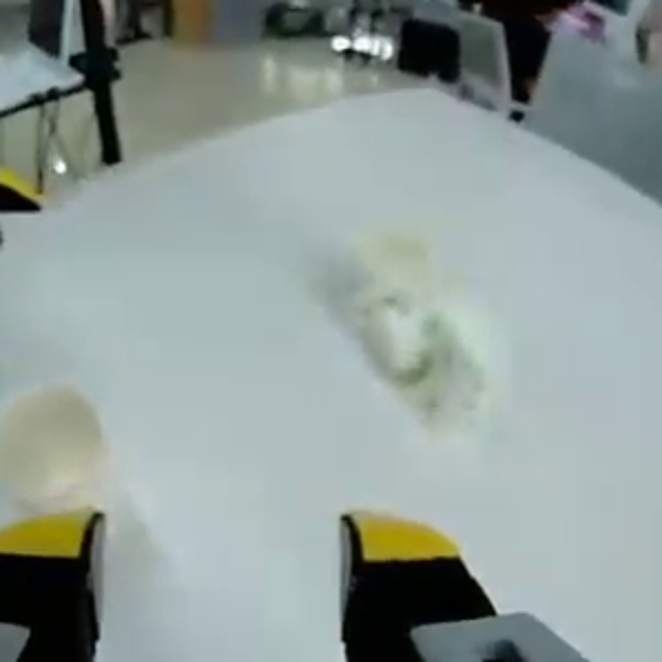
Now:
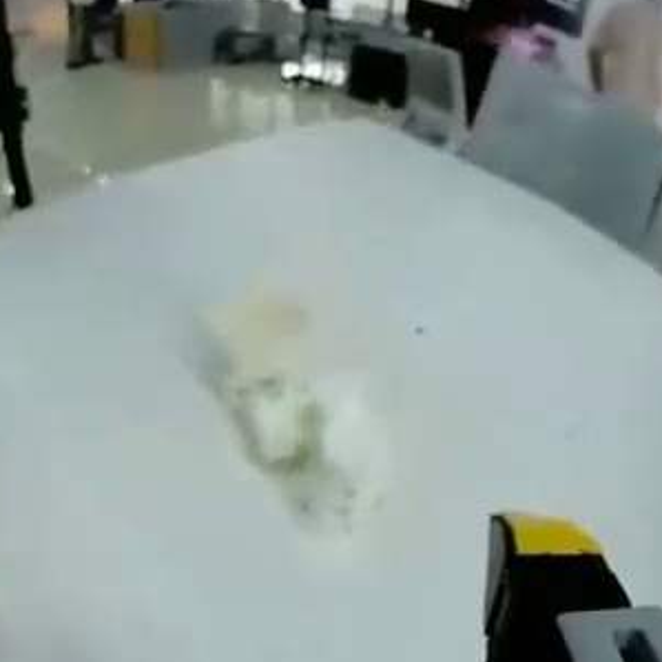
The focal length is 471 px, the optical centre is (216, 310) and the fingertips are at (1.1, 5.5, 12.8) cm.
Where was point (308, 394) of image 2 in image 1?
[430, 310]
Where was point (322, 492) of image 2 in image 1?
[449, 392]
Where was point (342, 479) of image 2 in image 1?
[472, 376]
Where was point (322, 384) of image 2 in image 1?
[441, 304]
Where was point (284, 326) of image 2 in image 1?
[406, 253]
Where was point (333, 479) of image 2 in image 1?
[464, 375]
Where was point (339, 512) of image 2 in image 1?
[467, 407]
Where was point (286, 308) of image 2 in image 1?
[405, 238]
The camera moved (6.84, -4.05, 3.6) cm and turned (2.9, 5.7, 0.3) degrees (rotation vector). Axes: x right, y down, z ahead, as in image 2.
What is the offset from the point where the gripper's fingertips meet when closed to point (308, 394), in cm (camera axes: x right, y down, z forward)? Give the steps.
Match in image 1: (430, 310)
Lens distortion: too large to triangulate
Estimated depth ≈ 32.1 cm
Right of the camera ≈ 6.4 cm
Down from the camera ≈ 5.8 cm
From the fingertips = (right, down, depth) - fingertips = (6.4, 5.8, 32.1) - (1.1, 5.5, 12.8) = (5.3, 0.3, 19.3) cm
Would closing now pinch that exact spot? no
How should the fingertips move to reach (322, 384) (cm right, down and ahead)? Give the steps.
Match in image 1: (441, 304)
Lens distortion: too large to triangulate
Estimated depth ≈ 32.6 cm
Right of the camera ≈ 7.5 cm
Down from the camera ≈ 5.2 cm
From the fingertips = (right, down, depth) - fingertips = (7.5, 5.2, 32.6) - (1.1, 5.5, 12.8) = (6.4, -0.3, 19.8) cm
Would closing now pinch that exact spot? no
